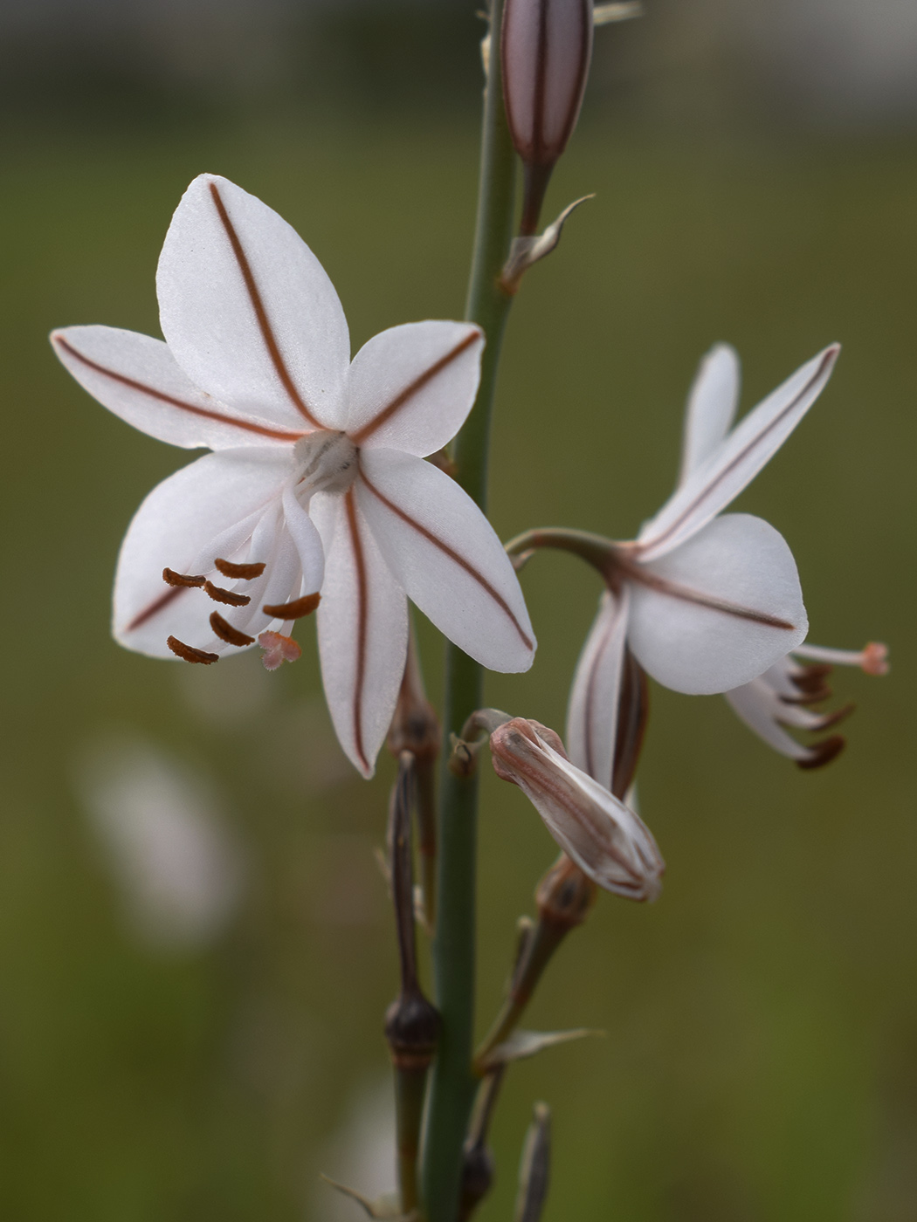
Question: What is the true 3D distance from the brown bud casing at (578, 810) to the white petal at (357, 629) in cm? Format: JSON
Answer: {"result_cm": 1.3}

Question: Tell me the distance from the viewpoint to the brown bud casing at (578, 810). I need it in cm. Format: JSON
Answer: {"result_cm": 6.2}

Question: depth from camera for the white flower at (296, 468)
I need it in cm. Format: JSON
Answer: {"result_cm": 6.9}

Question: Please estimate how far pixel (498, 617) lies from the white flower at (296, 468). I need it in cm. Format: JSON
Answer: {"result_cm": 1.1}

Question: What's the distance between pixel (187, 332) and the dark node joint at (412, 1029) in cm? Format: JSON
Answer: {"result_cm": 2.9}

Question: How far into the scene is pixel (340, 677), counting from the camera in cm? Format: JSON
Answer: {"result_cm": 7.0}

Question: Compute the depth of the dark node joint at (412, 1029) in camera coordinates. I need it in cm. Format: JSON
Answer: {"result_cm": 6.9}

